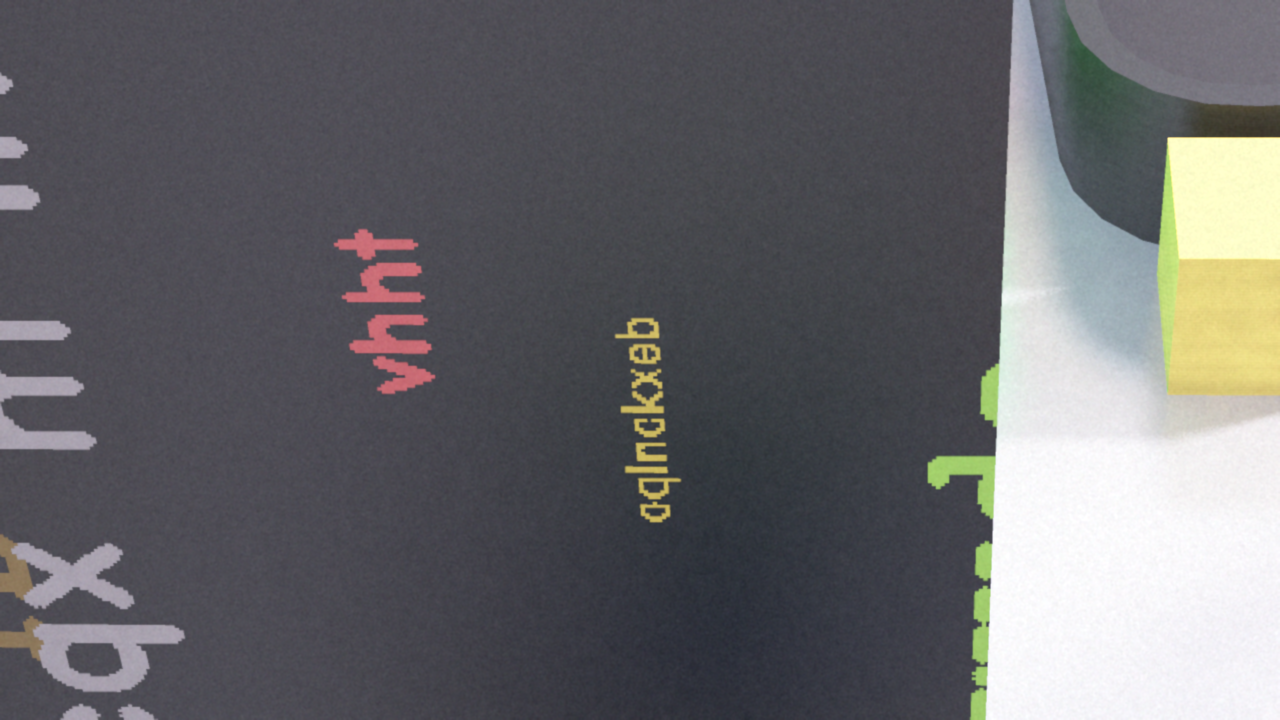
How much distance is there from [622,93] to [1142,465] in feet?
0.923

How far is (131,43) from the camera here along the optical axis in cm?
20.5

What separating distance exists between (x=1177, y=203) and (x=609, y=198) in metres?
0.276

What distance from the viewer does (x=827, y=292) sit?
217 millimetres

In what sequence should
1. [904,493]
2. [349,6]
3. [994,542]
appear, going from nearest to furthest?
[349,6]
[904,493]
[994,542]

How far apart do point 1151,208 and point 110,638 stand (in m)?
0.292

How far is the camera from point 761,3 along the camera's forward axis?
0.200m

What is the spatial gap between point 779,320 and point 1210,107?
28.3cm

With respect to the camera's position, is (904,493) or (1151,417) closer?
(904,493)

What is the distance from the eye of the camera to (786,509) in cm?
23.2

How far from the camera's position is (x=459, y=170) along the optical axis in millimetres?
211

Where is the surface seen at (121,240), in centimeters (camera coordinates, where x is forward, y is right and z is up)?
(21.7, -3.5, 0.8)

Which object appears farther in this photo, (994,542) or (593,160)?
(994,542)

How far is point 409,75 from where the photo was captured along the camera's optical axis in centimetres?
20.6

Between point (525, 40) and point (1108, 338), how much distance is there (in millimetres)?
303

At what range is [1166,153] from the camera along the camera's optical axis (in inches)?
19.59

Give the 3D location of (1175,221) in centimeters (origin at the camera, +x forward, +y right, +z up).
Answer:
(47.3, 8.0, 2.1)

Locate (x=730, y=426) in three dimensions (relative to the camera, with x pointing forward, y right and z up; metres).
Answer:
(0.226, 0.006, -0.005)

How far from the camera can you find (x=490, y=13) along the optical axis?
0.202 m

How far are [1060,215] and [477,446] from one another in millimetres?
301

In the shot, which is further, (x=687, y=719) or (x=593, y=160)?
(x=687, y=719)

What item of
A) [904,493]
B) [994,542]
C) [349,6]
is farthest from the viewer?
[994,542]

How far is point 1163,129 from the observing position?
0.495 metres
